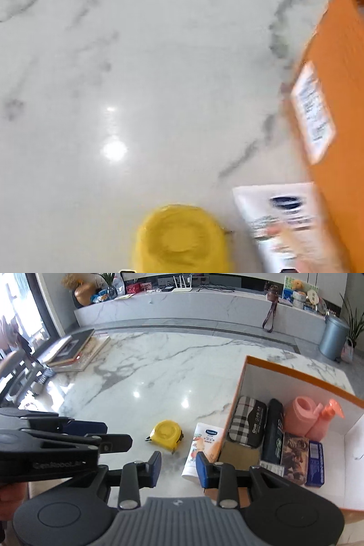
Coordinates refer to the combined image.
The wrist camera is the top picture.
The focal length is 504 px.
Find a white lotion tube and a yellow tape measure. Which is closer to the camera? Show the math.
White lotion tube: at (280, 223), depth ≈ 30.7 cm
Yellow tape measure: at (182, 251), depth ≈ 26.6 cm
Comparison: 26.6 < 30.7
Answer: yellow tape measure
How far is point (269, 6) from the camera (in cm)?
47.0
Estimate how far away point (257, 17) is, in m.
0.46
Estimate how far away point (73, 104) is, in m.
0.34
